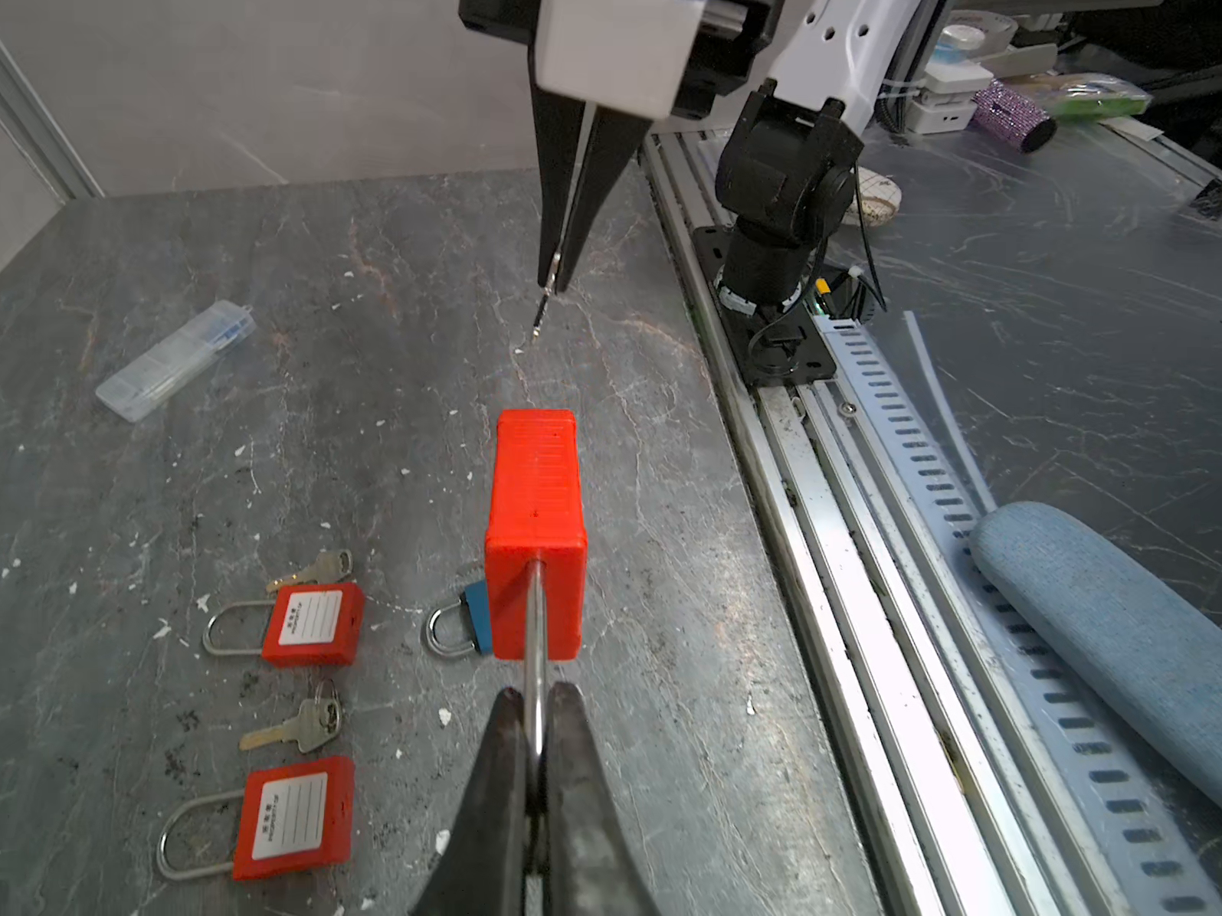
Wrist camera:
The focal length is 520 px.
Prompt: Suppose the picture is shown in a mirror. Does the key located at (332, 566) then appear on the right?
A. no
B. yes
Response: B

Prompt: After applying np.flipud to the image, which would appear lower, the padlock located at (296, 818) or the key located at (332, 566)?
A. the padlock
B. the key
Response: B

